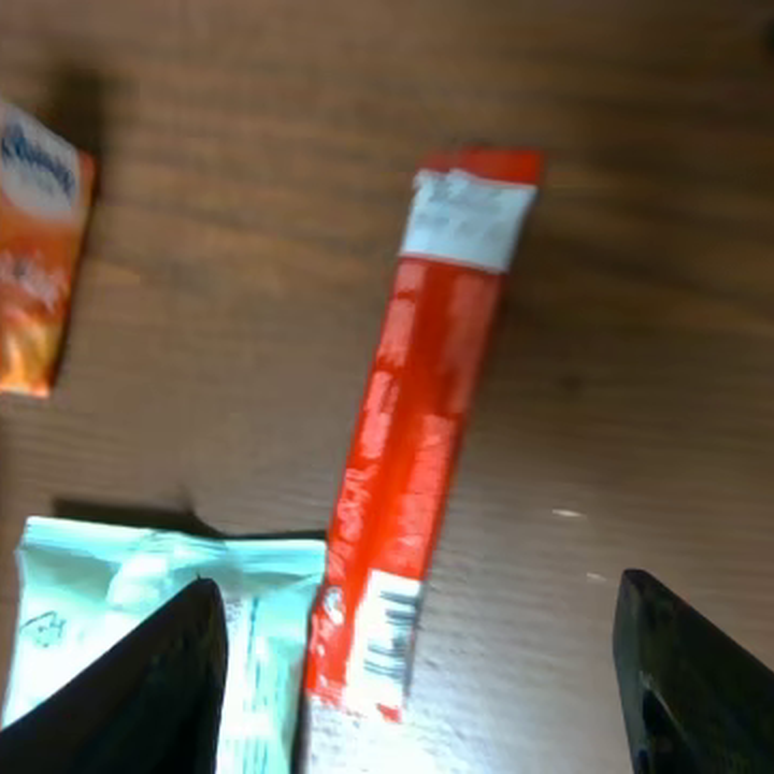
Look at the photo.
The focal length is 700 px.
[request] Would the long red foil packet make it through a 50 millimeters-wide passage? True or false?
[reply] True.
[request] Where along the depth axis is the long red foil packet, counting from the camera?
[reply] Somewhere near 194 millimeters.
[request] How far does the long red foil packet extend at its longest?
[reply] About 157 millimeters, I think.
